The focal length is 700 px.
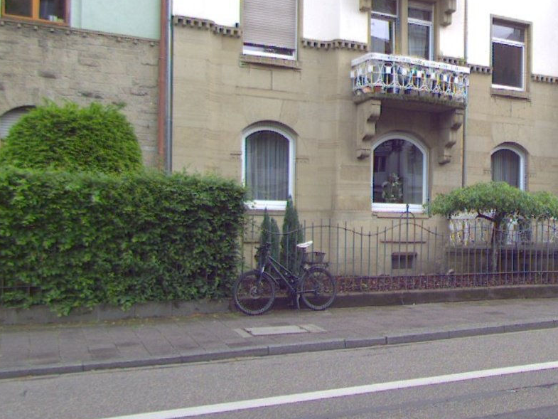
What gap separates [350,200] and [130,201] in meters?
8.29

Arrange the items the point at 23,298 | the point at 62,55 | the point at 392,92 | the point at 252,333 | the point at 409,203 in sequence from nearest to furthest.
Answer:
the point at 252,333 → the point at 23,298 → the point at 62,55 → the point at 392,92 → the point at 409,203

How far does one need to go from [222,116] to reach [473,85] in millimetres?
7386

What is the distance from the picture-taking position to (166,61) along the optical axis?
16.7 metres

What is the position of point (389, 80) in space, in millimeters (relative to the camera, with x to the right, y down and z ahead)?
(2743, -3097, 17251)

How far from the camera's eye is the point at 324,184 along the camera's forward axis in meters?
18.0

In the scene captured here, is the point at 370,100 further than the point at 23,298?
Yes

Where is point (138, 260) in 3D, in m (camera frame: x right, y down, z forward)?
(-1.95, 0.70, 10.71)

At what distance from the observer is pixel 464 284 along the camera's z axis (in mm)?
12372

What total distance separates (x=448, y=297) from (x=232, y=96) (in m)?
7.81

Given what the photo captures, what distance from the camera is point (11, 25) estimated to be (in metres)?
16.0

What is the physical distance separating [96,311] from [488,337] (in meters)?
5.47

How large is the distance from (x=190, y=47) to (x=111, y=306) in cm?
798

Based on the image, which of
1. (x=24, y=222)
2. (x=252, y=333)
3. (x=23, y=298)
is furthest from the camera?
(x=24, y=222)

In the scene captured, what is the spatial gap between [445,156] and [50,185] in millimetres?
11381

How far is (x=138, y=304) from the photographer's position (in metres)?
10.7

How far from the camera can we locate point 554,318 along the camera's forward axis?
1024 centimetres

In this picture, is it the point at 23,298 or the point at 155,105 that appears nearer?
the point at 23,298

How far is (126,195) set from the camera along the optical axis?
1060cm

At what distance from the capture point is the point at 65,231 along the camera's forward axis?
10395mm

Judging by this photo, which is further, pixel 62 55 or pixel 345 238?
pixel 345 238

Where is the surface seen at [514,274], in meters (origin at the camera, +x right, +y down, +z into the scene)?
(4.97, 1.32, 14.24)

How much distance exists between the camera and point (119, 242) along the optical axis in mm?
10668
